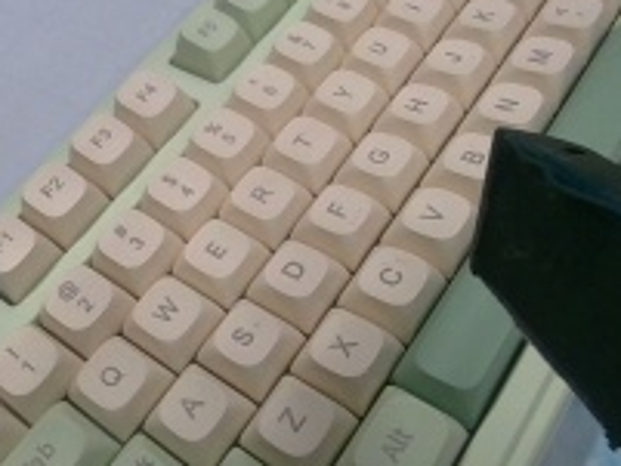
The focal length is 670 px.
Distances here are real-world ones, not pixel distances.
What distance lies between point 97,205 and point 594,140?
0.396ft

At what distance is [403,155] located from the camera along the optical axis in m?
0.168

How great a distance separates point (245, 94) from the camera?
18.0cm

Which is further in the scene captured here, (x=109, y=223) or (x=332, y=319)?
(x=109, y=223)

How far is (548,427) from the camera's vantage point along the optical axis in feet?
0.465

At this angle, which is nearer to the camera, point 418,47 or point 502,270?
point 502,270

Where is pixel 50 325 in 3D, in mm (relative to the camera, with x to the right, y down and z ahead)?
(-60, 22, 149)

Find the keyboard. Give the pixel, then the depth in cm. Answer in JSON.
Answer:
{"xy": [344, 168], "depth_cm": 16.9}

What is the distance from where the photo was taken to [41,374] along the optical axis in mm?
140

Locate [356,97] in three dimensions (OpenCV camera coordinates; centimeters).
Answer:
(1.1, -3.6, 18.0)

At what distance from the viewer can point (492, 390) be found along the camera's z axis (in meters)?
0.142

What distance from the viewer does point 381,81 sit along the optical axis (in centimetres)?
18.6

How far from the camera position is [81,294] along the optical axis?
15.0cm

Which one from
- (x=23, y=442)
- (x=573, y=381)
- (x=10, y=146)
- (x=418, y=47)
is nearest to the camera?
(x=573, y=381)

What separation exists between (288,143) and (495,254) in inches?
3.11

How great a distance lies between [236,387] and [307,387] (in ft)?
0.052

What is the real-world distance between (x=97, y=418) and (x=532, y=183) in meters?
0.099

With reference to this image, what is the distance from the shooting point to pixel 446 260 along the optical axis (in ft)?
0.506
